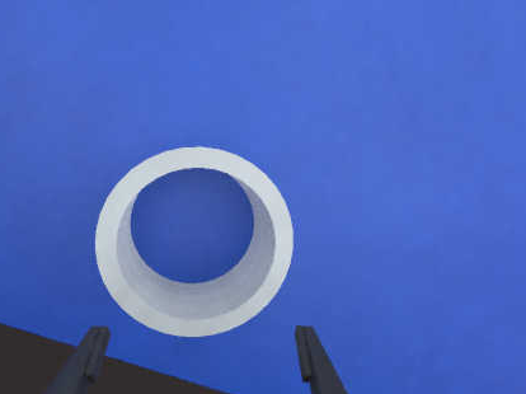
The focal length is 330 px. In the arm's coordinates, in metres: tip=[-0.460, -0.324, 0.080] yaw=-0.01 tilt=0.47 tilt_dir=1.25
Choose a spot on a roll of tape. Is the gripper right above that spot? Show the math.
Roll of tape: at (203, 298)
Going straight down, the gripper lands at: (191, 249)
Gap right in the picture ≈ 0.006 m
Gap up in the picture ≈ -0.023 m
Picture right, in the arm's axes = (cos(yaw), sin(yaw)) = (cos(-0.01), sin(-0.01)) = (1.000, -0.010)
Picture up, in the arm's axes = (-sin(yaw), cos(yaw)) = (0.010, 1.000)
Move = gap right × picture right + gap up × picture up = 0.006 × (1.000, -0.010) + (-0.023) × (0.010, 1.000) = (0.006, -0.023) m
New position = tip + move = (-0.460, -0.324) + (0.006, -0.023) = (-0.454, -0.347) m
Distance to move = √(0.006² + (-0.023)²) = 0.024 m
Lined up (within 0.02 m)? 0.024 ≥ 0.02, so no
